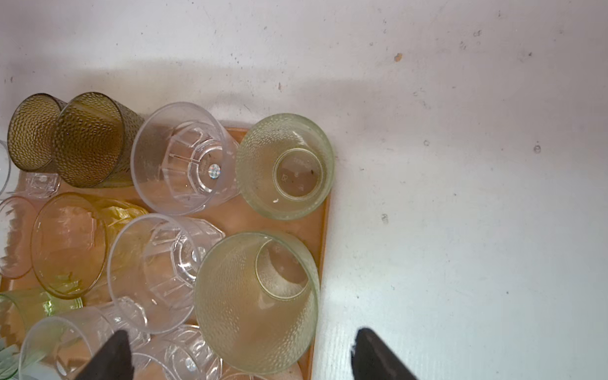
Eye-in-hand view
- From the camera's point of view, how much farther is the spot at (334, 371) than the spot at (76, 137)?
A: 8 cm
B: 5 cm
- B
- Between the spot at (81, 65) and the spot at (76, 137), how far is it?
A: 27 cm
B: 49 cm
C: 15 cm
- C
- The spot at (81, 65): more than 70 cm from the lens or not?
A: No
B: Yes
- A
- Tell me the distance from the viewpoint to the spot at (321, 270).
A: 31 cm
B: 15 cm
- A
